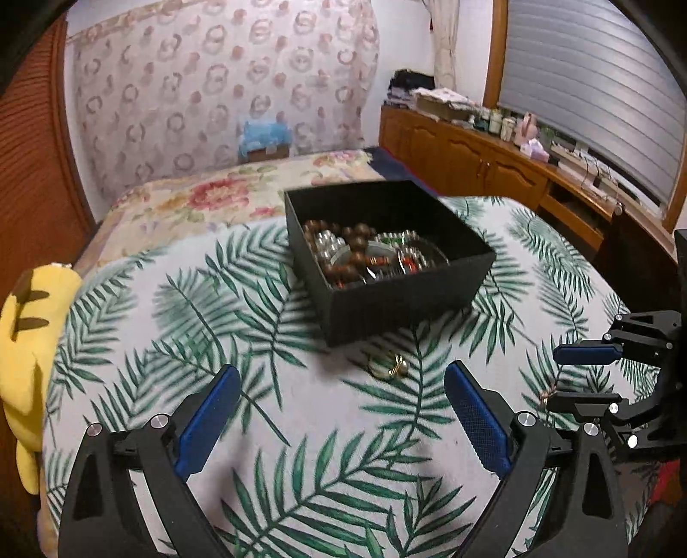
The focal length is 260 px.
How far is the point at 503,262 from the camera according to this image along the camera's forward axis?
25.1 centimetres

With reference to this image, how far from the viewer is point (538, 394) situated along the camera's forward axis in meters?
0.146

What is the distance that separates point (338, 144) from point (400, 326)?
82.16 inches

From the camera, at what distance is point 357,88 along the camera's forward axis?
1597 millimetres

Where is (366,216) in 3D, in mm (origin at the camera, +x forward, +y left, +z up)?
(250, -23, 74)

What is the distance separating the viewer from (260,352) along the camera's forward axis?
16.6 cm

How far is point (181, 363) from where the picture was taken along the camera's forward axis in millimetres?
154

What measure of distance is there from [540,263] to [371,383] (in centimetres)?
26.3

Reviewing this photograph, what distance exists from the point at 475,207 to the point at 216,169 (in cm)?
190.8

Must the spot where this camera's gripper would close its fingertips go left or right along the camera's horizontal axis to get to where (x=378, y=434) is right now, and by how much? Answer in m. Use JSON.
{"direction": "right", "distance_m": 0.020}

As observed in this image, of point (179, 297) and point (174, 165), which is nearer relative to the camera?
point (179, 297)

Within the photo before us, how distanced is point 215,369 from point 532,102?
204.7 cm

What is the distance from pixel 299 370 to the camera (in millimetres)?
160

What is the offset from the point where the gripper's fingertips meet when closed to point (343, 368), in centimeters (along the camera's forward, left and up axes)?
(3.2, -0.1, -1.4)

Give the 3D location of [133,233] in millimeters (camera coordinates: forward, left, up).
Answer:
(695, 735, 206)

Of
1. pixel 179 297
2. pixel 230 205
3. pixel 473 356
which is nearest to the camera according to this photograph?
pixel 473 356

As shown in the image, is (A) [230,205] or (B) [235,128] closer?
(A) [230,205]

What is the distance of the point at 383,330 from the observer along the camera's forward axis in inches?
7.00

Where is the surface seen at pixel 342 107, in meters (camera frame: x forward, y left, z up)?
(1.679, 0.003, 1.422)

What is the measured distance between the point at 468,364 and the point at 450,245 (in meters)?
0.100

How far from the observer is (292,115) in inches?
63.73

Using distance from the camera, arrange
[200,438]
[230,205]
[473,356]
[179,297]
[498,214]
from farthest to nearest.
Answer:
[230,205], [498,214], [179,297], [473,356], [200,438]

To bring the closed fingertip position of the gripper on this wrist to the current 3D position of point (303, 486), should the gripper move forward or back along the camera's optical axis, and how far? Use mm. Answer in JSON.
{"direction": "back", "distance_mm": 20}

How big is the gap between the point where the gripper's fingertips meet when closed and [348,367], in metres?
0.035

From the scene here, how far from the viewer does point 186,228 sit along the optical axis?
752 millimetres

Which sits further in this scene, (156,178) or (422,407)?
(156,178)

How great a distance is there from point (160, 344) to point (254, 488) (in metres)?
0.124
